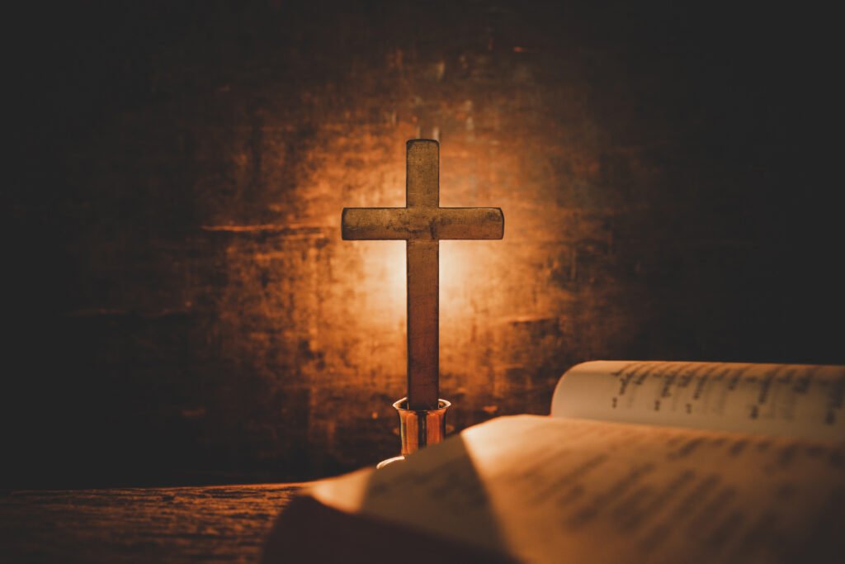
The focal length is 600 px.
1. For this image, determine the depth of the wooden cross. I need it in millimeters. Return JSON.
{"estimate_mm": 325}
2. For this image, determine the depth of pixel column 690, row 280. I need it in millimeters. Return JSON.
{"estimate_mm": 380}
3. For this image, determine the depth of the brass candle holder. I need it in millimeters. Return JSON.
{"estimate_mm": 302}
